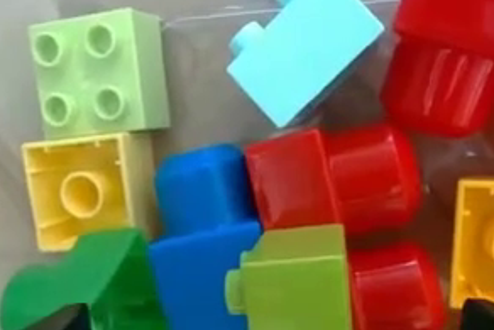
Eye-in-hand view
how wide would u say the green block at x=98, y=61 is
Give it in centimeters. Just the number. 3.5
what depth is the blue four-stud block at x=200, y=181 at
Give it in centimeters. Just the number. 14.2
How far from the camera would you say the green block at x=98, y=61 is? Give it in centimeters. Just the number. 14.7
